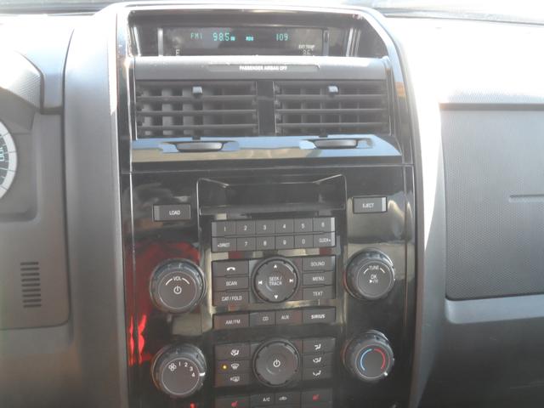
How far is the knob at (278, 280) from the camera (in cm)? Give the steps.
Edge pixels: (253, 279), (298, 279)
Real span ≈ 4.3 cm
Span in pixels = 298 - 253 = 45 px
Focal length ≈ 640 px
Distance = focal length · real span / span in pixels = 640 · 4.3 / 45 = 61.2 cm
